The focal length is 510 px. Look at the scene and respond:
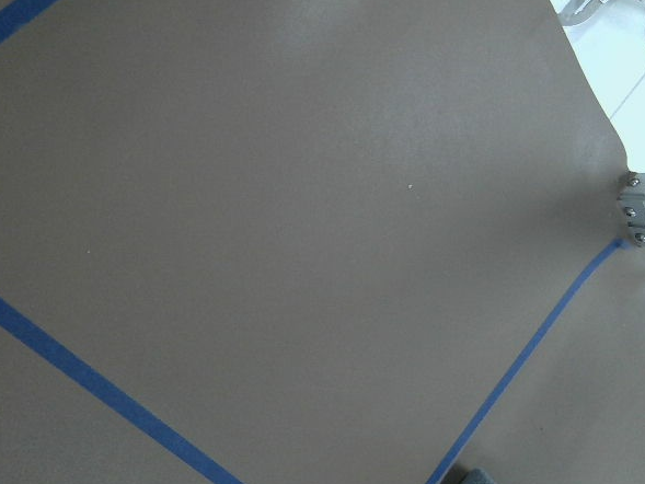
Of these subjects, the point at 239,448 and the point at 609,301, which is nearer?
the point at 239,448

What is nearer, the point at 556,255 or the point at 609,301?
the point at 556,255

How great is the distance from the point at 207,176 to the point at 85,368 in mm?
121

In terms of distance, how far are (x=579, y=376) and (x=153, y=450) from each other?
0.373m

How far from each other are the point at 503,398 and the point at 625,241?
0.188m

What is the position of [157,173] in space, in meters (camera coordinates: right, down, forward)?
(-0.088, -0.037, 0.270)

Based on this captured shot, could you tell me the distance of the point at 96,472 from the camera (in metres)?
0.277

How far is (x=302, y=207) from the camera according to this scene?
31.3 centimetres

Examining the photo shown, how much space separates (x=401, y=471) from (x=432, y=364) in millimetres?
83

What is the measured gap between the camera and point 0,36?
9.03 inches

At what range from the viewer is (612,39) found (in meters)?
0.574

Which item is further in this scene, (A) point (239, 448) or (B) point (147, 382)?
(A) point (239, 448)

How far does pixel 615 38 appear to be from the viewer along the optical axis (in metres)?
0.577

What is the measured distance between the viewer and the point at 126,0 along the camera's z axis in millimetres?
252

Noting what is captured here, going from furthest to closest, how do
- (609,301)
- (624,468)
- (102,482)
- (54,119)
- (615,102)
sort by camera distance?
(615,102), (624,468), (609,301), (102,482), (54,119)

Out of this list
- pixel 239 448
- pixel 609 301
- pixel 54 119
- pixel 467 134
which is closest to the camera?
pixel 54 119

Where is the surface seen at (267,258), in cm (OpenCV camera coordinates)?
(-3.3, 1.0, 30.7)

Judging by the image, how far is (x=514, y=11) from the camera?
0.369 m

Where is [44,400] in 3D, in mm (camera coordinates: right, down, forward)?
(-143, 81, 260)

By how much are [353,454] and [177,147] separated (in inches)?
9.41

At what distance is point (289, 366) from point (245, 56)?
0.189 meters

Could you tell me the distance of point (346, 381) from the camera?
346mm

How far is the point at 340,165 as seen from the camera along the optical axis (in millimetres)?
321
